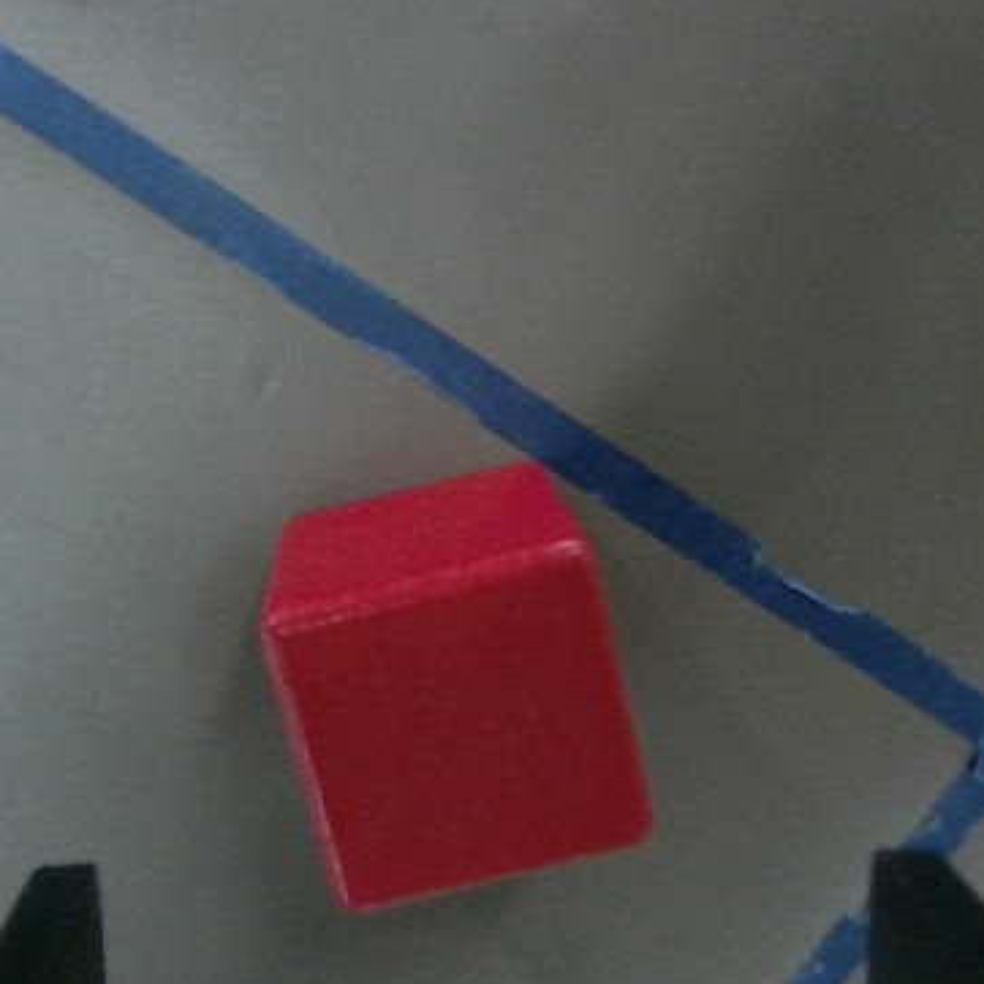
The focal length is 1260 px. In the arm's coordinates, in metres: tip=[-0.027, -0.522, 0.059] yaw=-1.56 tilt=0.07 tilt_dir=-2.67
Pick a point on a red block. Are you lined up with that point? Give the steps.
Red block: pixel (452, 686)
Going straight down, the gripper lands at: (457, 795)
Offset right in the image: about -0.001 m
Offset up in the image: about 0.017 m
Image right, in the arm's axes = (cos(yaw), sin(yaw)) = (cos(-1.56), sin(-1.56)) = (0.011, -1.000)
Image up, in the arm's axes = (-sin(yaw), cos(yaw)) = (1.000, 0.011)
Move = offset right * image right + offset up * image up = -0.001 * (0.011, -1.000) + 0.017 * (1.000, 0.011) = (0.017, 0.001) m
New position = tip + move = (-0.027, -0.522) + (0.017, 0.001) = (-0.010, -0.521) m
Distance to move = sqrt(0.017^2 + 0.001^2) = 0.017 m
Lined up (within 0.02 m)? 0.017 < 0.02, so yes
